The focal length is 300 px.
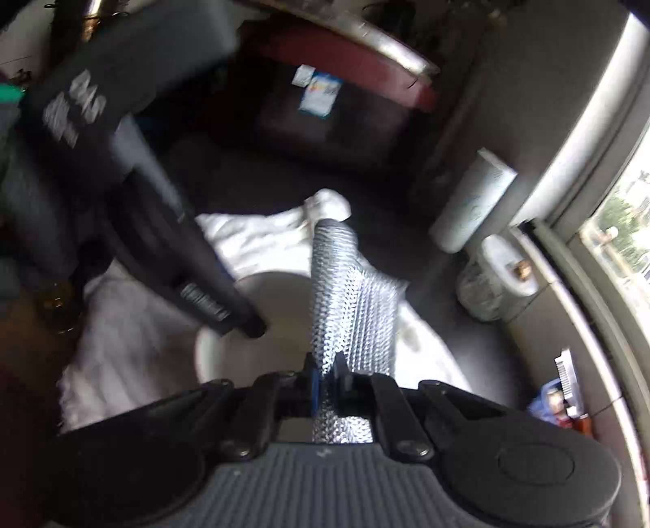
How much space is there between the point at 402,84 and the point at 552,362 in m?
0.436

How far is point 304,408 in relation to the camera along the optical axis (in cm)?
9.3

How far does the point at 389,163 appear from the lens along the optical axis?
0.471 m

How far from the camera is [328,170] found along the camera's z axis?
46.6 cm

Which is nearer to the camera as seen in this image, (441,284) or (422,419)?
(422,419)

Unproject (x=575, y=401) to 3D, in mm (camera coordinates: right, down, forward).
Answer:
(296, 135, 250)

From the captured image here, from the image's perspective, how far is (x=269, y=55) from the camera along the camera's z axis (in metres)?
0.306

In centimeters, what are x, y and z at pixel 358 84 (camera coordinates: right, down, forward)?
(4.4, -27.6, 34.4)

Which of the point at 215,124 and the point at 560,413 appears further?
the point at 215,124

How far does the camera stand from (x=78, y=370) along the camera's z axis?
169mm

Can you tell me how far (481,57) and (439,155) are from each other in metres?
0.237

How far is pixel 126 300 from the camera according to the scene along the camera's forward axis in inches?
8.75

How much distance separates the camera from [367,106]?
14.73 inches

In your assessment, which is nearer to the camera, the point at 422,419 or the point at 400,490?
the point at 400,490

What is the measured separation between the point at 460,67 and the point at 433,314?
50.5cm

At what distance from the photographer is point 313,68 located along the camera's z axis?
32.1 cm

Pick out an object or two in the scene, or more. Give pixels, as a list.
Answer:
- white bowl [276,301]

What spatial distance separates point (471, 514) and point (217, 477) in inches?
1.71
